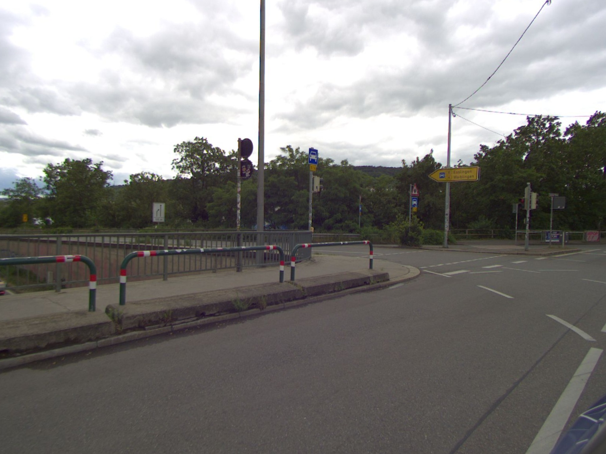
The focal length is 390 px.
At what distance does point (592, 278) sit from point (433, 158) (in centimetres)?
2791

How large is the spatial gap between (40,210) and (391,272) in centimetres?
7752

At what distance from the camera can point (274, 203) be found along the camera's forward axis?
36.6m

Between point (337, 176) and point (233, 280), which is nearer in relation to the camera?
point (233, 280)

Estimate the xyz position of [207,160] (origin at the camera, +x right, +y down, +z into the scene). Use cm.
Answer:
(-1242, -838, 5020)

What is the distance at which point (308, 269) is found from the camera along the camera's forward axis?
10775mm

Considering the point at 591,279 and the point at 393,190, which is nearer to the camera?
the point at 591,279

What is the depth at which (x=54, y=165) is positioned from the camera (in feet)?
232

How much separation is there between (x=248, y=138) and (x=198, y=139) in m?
40.7

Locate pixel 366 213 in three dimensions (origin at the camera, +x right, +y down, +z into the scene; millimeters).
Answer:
(5471, -1108, 34593)

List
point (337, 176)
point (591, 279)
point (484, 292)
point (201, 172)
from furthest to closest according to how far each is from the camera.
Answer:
point (201, 172)
point (337, 176)
point (591, 279)
point (484, 292)

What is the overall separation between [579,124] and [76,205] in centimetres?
7098

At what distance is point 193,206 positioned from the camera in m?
47.6

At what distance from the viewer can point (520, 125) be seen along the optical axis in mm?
46010

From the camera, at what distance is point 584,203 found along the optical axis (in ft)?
142

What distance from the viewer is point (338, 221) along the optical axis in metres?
38.0

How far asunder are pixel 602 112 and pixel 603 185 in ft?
24.6

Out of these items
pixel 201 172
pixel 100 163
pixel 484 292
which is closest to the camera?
pixel 484 292

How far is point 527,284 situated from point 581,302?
1976 mm

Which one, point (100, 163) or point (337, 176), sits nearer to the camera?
point (337, 176)

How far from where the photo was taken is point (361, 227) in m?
32.4

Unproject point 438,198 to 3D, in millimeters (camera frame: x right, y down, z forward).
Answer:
(11837, -2395, 35259)

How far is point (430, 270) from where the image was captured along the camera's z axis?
39.8ft
